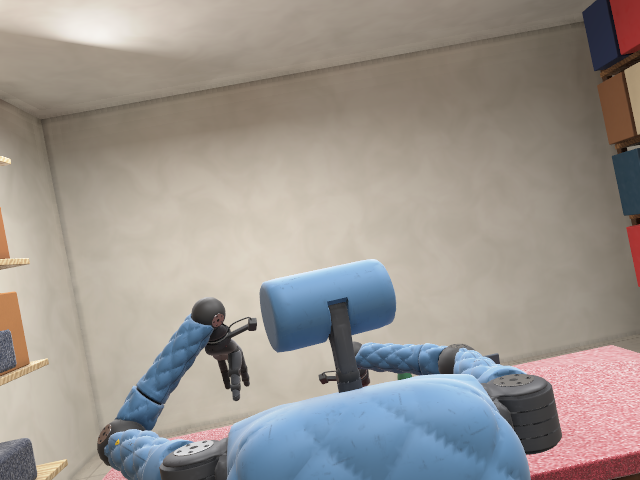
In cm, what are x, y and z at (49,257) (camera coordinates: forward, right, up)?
(432.8, -222.6, -14.4)

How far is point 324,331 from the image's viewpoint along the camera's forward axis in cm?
80.3

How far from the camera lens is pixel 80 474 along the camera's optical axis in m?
4.04

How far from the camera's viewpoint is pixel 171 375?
42.18 inches

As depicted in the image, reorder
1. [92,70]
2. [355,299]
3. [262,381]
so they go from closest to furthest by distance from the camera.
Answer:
[355,299] → [92,70] → [262,381]

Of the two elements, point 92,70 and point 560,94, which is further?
point 560,94

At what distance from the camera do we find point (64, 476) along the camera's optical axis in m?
3.89

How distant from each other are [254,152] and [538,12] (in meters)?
2.71

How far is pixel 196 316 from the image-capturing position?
1.10 metres

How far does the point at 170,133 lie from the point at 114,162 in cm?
55.9

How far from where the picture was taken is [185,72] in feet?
13.93

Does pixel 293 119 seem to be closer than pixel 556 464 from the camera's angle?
No

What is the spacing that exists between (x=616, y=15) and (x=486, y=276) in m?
2.30

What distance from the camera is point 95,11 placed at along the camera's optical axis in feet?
10.01

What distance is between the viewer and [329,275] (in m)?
0.82

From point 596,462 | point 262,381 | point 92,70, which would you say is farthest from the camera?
point 262,381

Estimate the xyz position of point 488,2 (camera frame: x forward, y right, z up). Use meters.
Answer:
(4.038, 1.294, 1.824)

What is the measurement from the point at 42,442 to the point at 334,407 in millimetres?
3787

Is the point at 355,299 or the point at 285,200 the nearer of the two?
the point at 355,299

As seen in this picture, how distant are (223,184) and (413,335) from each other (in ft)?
7.20

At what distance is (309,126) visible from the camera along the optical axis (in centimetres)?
477.3

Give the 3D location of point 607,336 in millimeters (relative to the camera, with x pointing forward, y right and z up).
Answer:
(4848, 2650, -890)

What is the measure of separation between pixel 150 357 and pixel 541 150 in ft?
13.18
